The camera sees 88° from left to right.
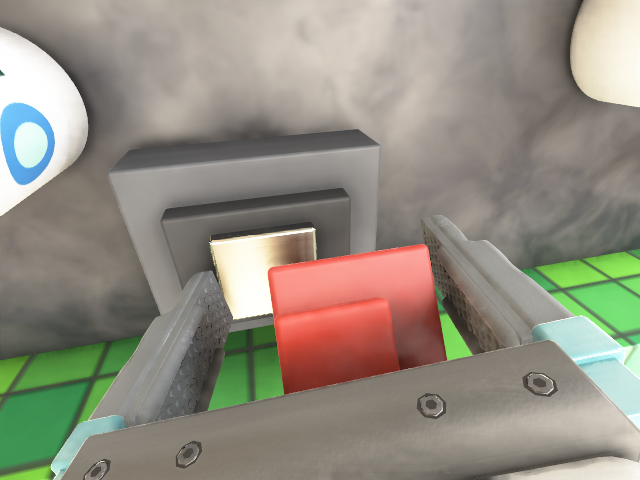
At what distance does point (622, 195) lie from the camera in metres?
0.27

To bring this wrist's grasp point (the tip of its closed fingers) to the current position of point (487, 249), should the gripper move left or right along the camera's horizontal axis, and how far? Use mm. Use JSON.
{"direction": "right", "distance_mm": 54}

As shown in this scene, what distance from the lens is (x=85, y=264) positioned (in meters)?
0.21

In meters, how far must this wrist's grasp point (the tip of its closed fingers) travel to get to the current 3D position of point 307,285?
0.05

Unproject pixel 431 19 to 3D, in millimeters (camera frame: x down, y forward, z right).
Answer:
(-118, 178, 60)

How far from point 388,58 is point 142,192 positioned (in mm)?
146

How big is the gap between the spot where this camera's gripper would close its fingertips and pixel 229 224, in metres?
0.05

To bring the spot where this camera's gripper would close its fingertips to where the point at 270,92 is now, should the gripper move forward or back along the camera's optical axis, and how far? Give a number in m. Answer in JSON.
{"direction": "forward", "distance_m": 0.026}

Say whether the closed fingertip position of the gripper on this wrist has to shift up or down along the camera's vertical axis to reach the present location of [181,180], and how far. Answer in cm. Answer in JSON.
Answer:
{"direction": "up", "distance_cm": 4.2}

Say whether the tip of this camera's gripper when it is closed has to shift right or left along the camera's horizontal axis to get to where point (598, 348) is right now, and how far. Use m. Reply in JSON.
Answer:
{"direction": "right", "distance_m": 0.055}

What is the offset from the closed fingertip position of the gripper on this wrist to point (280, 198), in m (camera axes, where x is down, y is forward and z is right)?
(-0.035, 0.011, -0.020)

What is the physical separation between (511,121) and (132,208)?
0.760 ft

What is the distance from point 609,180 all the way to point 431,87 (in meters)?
0.18

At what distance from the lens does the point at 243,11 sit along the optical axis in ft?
0.52

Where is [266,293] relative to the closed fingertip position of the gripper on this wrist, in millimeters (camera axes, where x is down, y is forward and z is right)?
(13, 19, -28)

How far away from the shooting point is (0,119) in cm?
10.5

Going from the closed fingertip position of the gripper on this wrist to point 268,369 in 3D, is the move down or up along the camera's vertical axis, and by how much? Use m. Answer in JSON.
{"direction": "down", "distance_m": 0.070}

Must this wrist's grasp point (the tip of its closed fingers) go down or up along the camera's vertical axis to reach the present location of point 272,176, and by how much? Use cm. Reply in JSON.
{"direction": "up", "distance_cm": 4.6}

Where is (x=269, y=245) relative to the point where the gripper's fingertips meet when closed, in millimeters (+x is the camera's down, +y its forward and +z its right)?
(-12, 5, -25)

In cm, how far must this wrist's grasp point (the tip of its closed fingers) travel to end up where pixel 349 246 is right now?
3.1
